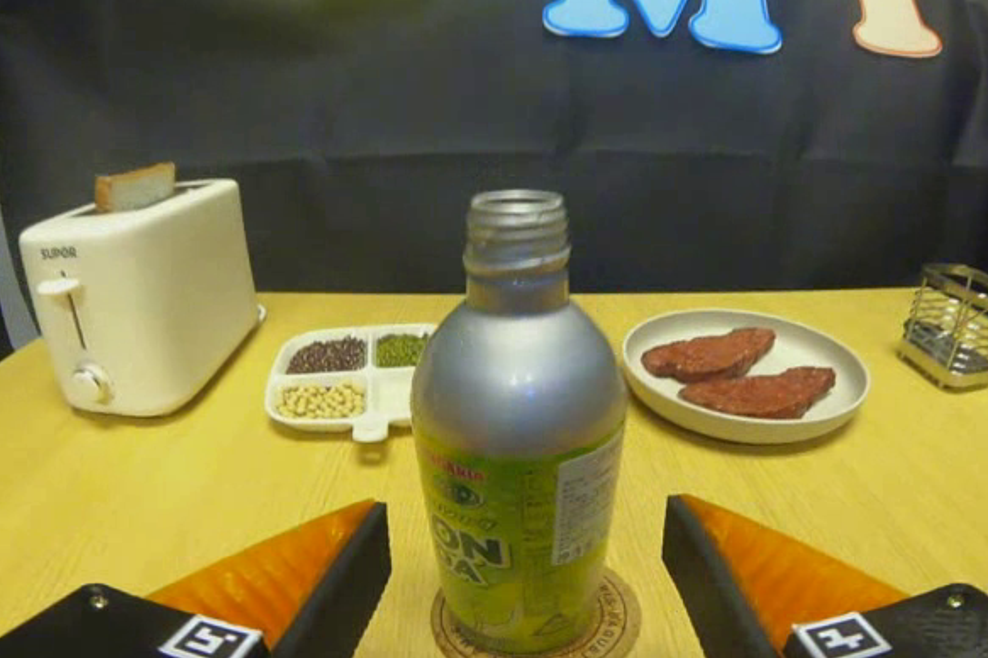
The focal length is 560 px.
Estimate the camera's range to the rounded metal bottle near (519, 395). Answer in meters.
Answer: About 0.13 meters.
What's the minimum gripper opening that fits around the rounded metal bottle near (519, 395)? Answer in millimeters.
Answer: Looks like 53 millimeters.
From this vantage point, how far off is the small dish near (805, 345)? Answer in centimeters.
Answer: 42 centimeters or so.
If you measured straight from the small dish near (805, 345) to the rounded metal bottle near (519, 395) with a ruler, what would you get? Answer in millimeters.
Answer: My estimate is 375 millimeters.
